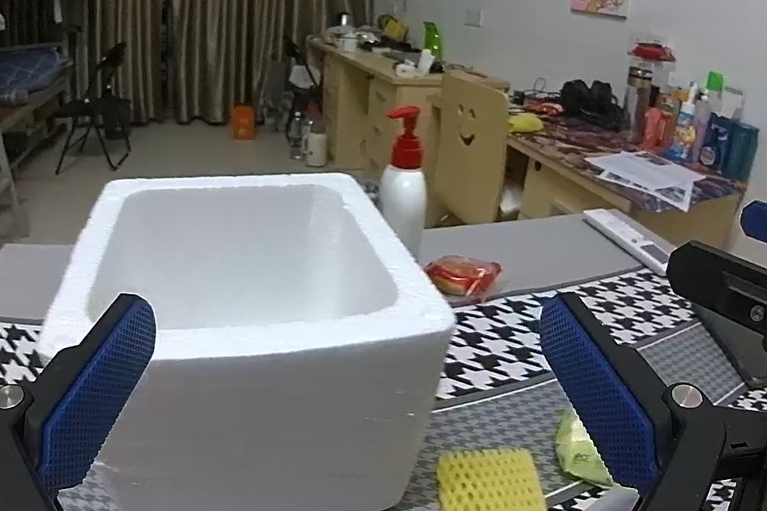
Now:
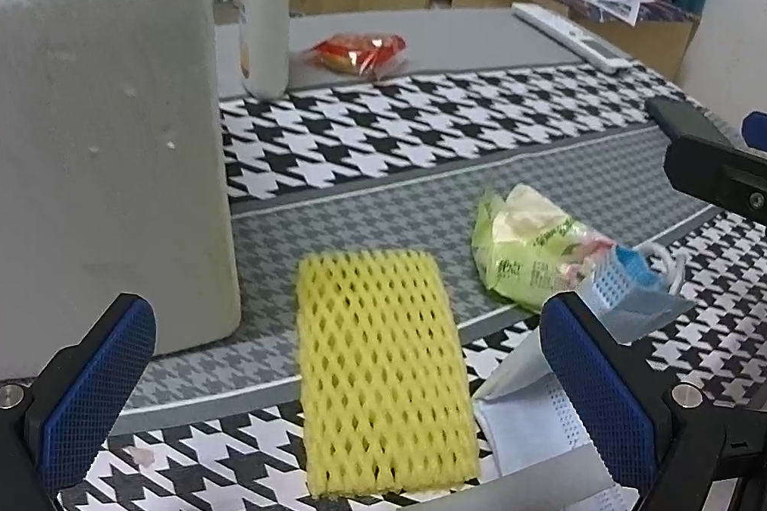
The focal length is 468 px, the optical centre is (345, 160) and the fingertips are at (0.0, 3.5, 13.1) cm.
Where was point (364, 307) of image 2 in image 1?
[486, 487]
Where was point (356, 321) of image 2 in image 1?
[481, 497]
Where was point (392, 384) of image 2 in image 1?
out of view
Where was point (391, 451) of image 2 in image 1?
out of view
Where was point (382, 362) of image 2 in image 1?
out of view
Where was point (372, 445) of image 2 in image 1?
out of view
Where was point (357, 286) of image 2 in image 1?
[480, 473]
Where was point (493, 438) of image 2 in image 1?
out of view
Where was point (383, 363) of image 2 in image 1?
out of view
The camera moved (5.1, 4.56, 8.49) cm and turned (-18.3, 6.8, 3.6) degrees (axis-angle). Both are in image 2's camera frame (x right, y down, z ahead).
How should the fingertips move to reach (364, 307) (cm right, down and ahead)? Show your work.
Match in image 1: (486, 487)
Lens distortion: too large to triangulate
Estimated depth ≈ 16.7 cm
Right of the camera ≈ 0.7 cm
Down from the camera ≈ 5.4 cm
Offset = (right, down, depth) − fingertips = (0.7, 5.4, 16.7) − (0.0, 3.5, 13.1) = (0.7, 1.9, 3.6) cm
Between the fingers? no
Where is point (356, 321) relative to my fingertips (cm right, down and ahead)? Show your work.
Match in image 1: (481, 497)
Lens distortion: too large to triangulate
Estimated depth ≈ 16.2 cm
Right of the camera ≈ 0.4 cm
Down from the camera ≈ 5.8 cm
Offset = (right, down, depth) − fingertips = (0.4, 5.8, 16.2) − (0.0, 3.5, 13.1) = (0.4, 2.3, 3.1) cm
Between the fingers? no
